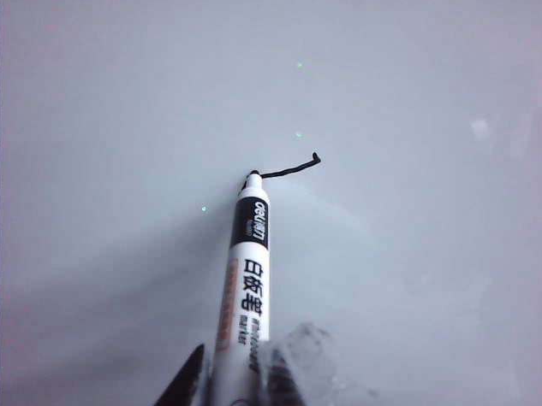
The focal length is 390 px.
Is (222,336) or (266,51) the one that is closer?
(222,336)

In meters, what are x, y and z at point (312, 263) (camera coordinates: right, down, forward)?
(0.020, 0.029, 0.188)

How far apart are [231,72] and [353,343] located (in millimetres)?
143

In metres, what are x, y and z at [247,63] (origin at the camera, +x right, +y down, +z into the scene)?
(-0.011, -0.066, 0.185)

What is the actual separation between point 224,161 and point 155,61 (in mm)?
61

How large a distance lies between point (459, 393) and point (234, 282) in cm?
13.9

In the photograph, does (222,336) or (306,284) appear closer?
(222,336)

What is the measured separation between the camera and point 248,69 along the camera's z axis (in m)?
0.186

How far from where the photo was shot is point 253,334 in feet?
0.290

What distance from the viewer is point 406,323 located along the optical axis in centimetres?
17.9

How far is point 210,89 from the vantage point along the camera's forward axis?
193mm

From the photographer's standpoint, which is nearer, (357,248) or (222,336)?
(222,336)

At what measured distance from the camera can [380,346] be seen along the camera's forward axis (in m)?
0.183

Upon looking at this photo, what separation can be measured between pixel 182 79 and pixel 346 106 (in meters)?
0.083

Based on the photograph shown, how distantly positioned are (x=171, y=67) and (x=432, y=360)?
0.188 m

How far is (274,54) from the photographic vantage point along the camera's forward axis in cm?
18.0

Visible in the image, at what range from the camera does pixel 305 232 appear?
18.7 centimetres

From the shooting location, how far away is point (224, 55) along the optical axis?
0.188m

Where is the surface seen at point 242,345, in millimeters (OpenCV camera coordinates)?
(-6, 32, 87)

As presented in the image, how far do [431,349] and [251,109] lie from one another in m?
0.140

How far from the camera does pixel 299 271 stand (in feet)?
0.622
